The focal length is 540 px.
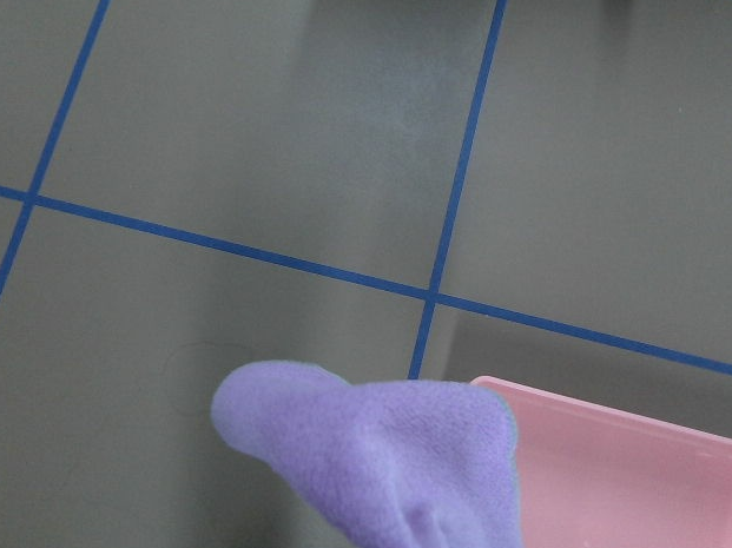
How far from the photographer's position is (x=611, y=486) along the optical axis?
50.8 cm

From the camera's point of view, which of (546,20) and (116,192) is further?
(546,20)

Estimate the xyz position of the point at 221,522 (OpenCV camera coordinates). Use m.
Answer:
(-0.130, 0.224, 0.491)

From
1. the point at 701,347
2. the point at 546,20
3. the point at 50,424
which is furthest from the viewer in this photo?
the point at 546,20

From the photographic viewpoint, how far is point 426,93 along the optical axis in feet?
1.845

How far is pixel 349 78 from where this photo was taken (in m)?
0.561

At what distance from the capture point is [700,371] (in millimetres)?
532

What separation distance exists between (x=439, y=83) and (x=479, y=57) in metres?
0.053

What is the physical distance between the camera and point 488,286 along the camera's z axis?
535mm

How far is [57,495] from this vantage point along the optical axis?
19.23 inches

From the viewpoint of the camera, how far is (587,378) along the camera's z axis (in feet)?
1.724

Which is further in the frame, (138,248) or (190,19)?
(190,19)

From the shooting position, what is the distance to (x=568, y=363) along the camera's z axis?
20.75 inches

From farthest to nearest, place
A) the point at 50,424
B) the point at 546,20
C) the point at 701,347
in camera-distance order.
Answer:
the point at 546,20 > the point at 701,347 > the point at 50,424

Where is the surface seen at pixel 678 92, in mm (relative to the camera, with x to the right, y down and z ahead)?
(332, -193, 576)

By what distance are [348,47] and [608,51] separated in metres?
0.278

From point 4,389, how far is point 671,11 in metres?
0.778

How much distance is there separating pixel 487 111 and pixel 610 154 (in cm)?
13.4

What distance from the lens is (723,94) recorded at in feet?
1.896

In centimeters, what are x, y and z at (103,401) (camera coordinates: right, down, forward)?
(-24.2, 11.7, 50.2)

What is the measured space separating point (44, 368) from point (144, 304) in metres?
0.106

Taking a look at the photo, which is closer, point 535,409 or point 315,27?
point 535,409

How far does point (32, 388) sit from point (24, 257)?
0.405 ft
